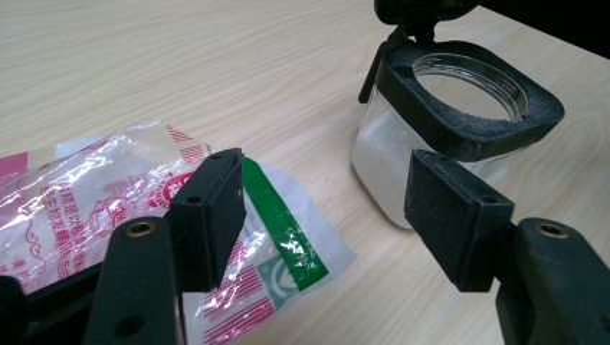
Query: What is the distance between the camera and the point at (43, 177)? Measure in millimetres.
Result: 134 mm
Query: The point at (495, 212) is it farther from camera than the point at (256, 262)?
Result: nope
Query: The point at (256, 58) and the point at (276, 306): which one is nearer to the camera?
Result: the point at (276, 306)
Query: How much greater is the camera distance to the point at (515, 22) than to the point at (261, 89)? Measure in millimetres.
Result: 171 mm
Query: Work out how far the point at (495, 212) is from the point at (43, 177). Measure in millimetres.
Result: 167 mm
